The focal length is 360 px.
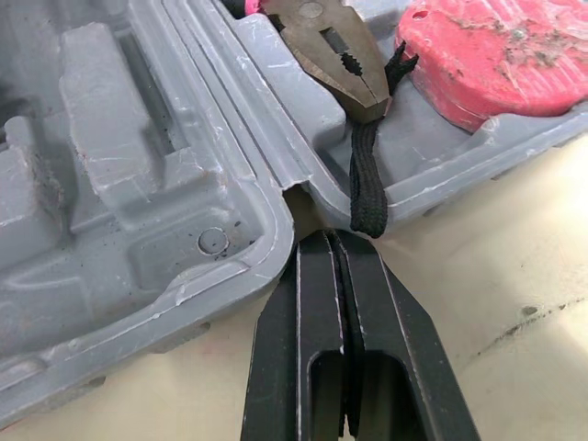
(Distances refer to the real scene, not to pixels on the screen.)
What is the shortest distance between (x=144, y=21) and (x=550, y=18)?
11.5 cm

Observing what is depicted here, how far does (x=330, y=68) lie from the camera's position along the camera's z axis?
9.8 centimetres

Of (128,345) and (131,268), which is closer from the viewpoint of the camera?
(128,345)

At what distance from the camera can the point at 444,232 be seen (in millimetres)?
100

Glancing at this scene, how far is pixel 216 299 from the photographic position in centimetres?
6.6

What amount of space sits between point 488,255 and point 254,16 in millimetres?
95

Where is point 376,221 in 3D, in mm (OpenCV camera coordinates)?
(15, 0, 65)

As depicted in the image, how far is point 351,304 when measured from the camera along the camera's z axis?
65 millimetres

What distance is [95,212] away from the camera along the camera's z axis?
9.1 cm

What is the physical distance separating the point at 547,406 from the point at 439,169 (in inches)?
2.46

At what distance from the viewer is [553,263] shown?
0.320 ft

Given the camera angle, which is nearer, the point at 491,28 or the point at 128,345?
the point at 128,345

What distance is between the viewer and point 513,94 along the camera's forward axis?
3.43 inches

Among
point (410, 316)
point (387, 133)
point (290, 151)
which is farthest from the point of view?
point (387, 133)

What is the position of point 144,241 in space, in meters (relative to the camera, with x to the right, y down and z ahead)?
(-0.037, 0.005, 0.090)

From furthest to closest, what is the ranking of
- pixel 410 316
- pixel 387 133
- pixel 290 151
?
pixel 387 133 → pixel 290 151 → pixel 410 316

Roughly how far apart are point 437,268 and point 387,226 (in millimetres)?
31

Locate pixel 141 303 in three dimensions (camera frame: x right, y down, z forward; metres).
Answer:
(-0.035, 0.019, 0.083)

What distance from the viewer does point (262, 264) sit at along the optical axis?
0.068m

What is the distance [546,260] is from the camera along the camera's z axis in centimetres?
9.8

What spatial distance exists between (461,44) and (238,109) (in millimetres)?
62

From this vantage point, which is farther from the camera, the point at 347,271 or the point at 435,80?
the point at 435,80

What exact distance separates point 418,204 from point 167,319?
0.055 m
